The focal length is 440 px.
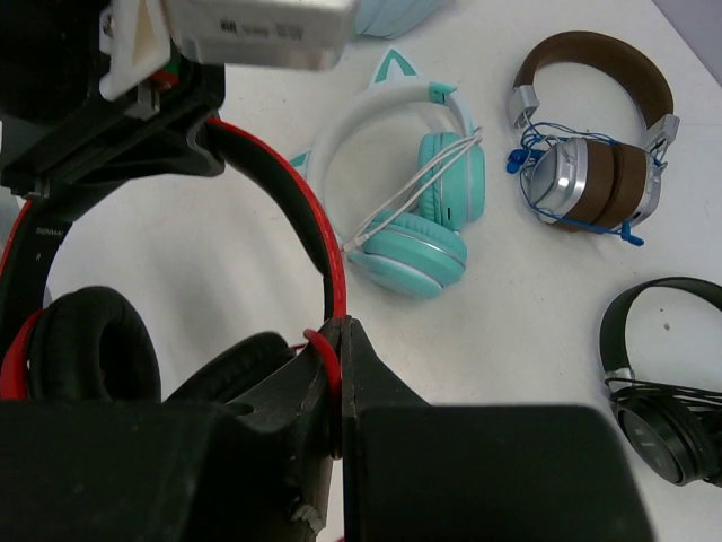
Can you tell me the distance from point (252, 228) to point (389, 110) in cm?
18.2

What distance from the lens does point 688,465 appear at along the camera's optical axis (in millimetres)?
318

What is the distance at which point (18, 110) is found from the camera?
0.134 m

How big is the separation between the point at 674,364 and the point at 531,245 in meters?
0.165

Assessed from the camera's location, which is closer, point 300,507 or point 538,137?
point 300,507

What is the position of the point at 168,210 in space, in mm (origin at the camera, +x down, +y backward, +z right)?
(-62, -406, -178)

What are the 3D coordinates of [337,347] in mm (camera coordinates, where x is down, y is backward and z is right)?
(18, -115, -6)

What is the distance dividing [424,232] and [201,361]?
0.216m

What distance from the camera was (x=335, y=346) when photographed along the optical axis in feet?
0.378

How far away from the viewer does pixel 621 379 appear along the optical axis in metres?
0.354

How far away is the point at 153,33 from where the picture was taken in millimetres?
111

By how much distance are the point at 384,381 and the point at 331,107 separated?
40.2cm

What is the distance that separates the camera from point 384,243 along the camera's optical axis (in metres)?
0.337

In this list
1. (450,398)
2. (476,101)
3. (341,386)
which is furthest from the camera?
(476,101)

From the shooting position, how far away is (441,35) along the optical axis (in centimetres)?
47.1

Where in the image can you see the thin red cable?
[323, 343]

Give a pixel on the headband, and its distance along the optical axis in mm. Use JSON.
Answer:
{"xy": [296, 203], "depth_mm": 200}

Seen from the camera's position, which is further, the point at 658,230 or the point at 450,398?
the point at 658,230

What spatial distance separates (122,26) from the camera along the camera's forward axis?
11.3 cm
